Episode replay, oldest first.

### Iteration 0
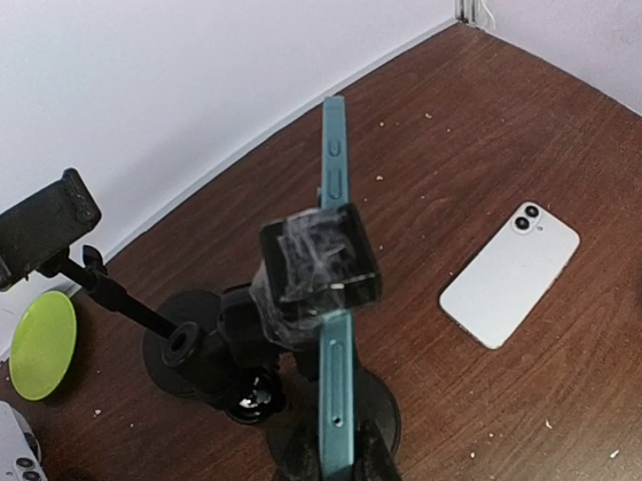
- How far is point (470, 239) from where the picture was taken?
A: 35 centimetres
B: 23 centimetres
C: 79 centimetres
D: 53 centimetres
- A
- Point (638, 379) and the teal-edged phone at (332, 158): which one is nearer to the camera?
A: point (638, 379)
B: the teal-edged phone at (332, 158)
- B

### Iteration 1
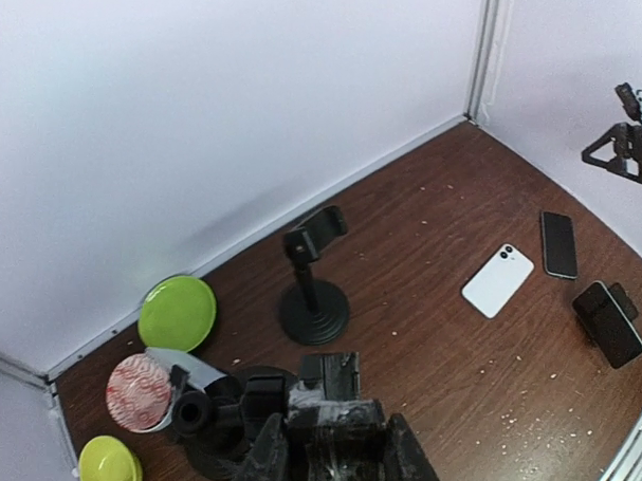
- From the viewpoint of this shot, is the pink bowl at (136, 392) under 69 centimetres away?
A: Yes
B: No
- A
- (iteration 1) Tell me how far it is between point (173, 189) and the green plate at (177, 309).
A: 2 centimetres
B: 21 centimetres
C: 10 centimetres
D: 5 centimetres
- B
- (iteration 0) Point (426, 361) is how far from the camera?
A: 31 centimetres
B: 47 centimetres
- A
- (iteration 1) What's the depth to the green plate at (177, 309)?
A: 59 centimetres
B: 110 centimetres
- A
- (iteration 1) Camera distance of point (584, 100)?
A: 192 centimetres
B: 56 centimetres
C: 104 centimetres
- B
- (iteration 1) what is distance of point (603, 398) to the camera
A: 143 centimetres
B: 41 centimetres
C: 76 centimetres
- B
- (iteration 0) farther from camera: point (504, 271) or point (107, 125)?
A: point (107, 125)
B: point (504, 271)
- A
